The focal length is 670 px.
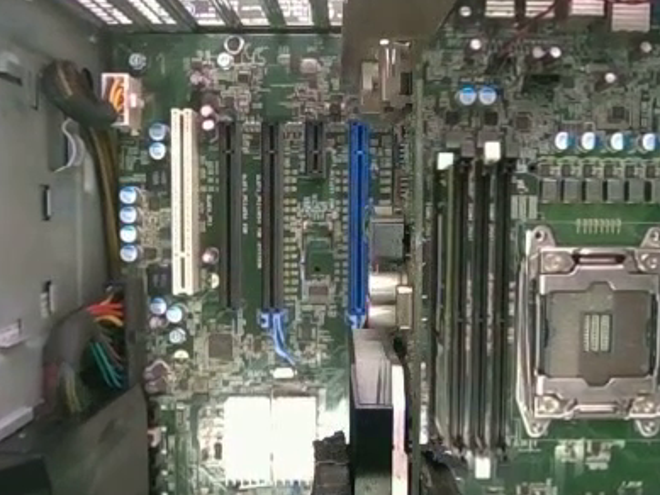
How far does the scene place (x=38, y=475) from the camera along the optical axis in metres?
0.212

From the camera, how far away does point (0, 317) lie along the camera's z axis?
23.4 cm

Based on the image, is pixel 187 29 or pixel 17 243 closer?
pixel 17 243

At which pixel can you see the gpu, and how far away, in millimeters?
[379, 426], 130 millimeters

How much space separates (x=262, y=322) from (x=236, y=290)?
0.065 ft

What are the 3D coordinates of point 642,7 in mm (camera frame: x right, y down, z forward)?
(135, -104, 283)

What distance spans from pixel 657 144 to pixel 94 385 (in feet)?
0.911

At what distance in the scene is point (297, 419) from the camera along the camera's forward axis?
0.324 m

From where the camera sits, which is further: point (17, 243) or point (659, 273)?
point (659, 273)

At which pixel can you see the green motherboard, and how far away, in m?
[299,300], 0.324 m

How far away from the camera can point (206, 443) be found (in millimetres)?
328

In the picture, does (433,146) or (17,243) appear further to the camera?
(433,146)

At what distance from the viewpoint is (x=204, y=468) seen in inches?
12.94

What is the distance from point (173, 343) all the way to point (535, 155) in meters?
0.196

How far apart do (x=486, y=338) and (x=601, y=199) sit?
0.283 feet

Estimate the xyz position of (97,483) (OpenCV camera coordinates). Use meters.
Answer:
(-0.087, 0.089, 0.251)

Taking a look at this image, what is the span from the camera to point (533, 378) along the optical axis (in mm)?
320

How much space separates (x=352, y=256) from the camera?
1.041ft

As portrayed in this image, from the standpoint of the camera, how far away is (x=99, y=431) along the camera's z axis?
255mm
